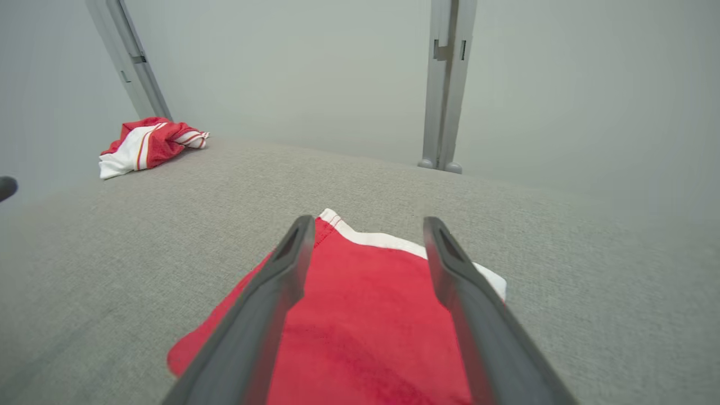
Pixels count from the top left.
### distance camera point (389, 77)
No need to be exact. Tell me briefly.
Roughly 25 in.

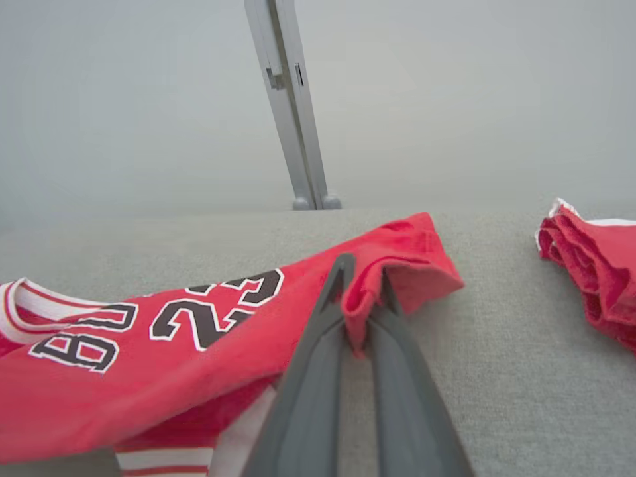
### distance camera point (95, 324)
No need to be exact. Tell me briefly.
Roughly 10 in.

